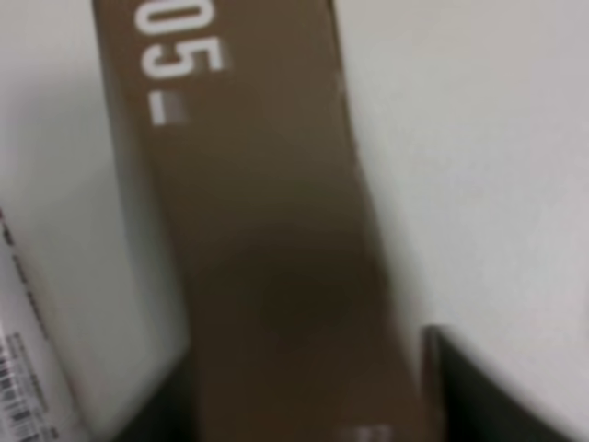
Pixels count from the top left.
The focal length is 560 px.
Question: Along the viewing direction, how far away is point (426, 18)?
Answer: 14 centimetres

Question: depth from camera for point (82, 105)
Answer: 13 centimetres

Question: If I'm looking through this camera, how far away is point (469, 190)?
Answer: 14 centimetres

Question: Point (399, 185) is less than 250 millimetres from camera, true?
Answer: yep

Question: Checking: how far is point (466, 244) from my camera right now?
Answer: 13 centimetres

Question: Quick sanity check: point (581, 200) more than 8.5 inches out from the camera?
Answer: nope

